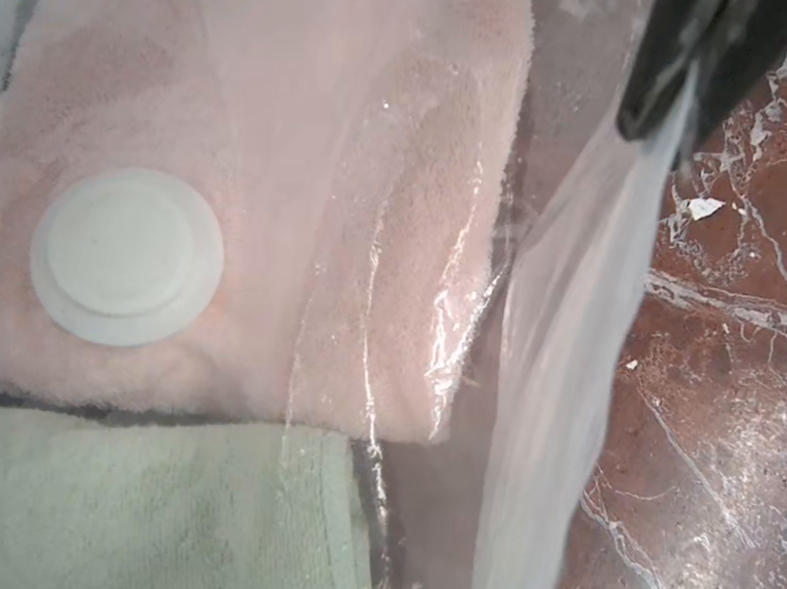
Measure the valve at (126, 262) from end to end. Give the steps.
Real span ≈ 5.0 cm
Edges: (126, 169), (126, 347)
Span in pixels = 347 - 169 = 178 px
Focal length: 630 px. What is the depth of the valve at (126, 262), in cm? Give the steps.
Depth = focal length · real span / span in pixels = 630 · 5.0 / 178 = 17.7 cm
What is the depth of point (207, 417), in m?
0.195
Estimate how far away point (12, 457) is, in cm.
17.6
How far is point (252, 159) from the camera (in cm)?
20.6
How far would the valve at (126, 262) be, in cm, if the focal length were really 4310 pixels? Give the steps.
Depth = focal length · real span / span in pixels = 4310 · 5.0 / 178 = 121.1 cm
